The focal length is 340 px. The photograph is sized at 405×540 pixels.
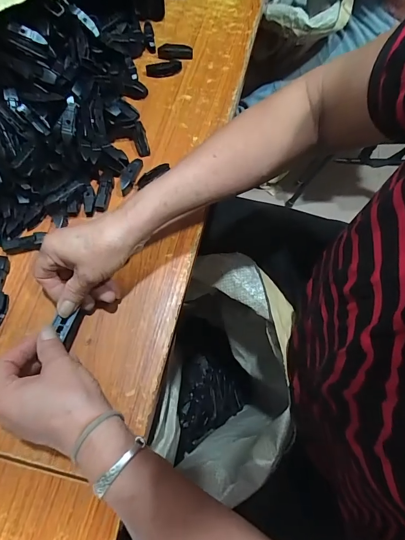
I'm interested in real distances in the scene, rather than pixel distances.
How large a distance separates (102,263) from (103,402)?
12.5 cm

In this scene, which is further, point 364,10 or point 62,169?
point 364,10

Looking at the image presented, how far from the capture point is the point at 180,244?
412mm

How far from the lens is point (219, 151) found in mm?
323

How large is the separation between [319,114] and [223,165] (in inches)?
3.94

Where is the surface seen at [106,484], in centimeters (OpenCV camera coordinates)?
(-7.0, 15.5, 24.4)

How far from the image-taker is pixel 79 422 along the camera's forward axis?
25.7 centimetres

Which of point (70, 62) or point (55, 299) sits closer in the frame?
point (55, 299)

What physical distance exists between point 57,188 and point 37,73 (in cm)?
14.4

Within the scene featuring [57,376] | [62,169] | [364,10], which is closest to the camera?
[57,376]

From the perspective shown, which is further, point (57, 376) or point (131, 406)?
point (131, 406)

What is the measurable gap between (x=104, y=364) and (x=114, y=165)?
9.67 inches

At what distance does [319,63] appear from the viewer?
0.715 m

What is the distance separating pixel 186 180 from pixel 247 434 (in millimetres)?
403

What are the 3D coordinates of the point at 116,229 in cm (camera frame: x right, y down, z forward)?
(-8.1, -3.8, 31.6)

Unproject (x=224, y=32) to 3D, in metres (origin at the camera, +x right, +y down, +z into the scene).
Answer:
(0.035, -0.383, 0.542)

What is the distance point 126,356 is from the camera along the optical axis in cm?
36.4

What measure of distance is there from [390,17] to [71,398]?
81.5 cm

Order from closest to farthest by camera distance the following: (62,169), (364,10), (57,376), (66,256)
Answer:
1. (57,376)
2. (66,256)
3. (62,169)
4. (364,10)

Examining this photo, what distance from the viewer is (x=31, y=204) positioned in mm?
415

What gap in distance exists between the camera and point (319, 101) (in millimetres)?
309

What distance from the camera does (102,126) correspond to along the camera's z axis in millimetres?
445

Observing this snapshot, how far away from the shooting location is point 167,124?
48.0cm
